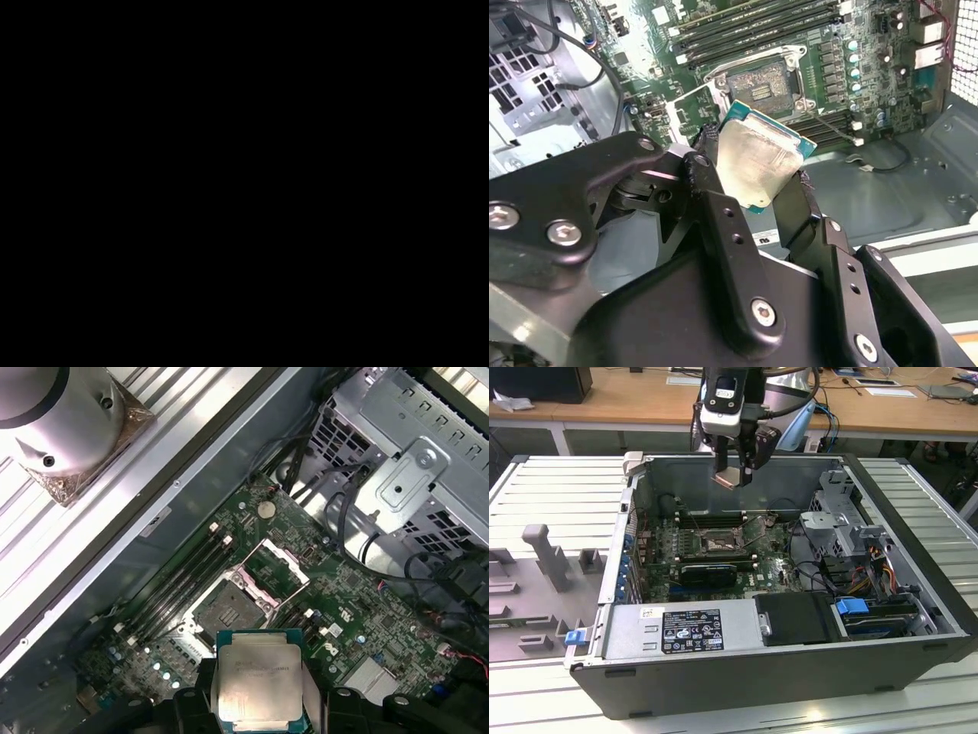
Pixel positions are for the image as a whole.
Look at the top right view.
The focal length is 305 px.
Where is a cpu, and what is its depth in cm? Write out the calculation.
Pixel: (756, 164)
Endpoints: (718, 139), (789, 180)
Size in pixels = sqrt((789 - 718)^2 + (180 - 139)^2) = 82 px
Actual size: about 4.1 cm
Distance from the camera = focal length * actual size / size in pixels = 305 * 4.1 / 82 = 15.2 cm
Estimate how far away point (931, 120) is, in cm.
31.1
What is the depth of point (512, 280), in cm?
5.6
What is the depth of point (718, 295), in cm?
6.7
